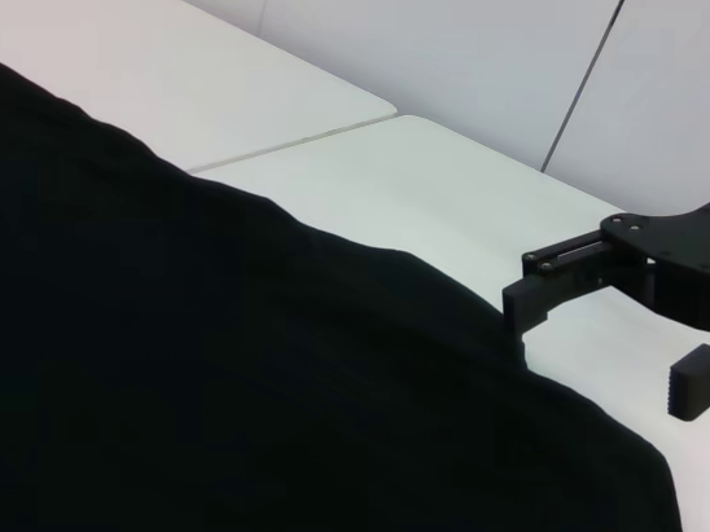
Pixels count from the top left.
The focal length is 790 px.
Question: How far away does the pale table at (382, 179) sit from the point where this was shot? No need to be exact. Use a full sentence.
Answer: The pale table at (382, 179) has a depth from the camera of 658mm.

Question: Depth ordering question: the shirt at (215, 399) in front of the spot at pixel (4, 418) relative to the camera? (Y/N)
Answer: N

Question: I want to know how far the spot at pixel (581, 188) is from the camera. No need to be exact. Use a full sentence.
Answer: The estimated depth of the spot at pixel (581, 188) from the camera is 838mm.

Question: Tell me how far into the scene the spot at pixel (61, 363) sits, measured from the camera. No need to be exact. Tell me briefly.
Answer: The spot at pixel (61, 363) sits 336mm from the camera.

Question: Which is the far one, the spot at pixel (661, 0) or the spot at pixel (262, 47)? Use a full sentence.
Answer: When the spot at pixel (661, 0) and the spot at pixel (262, 47) are compared by camera distance, the farther is the spot at pixel (262, 47).

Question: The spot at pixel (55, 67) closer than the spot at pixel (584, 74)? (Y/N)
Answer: Y

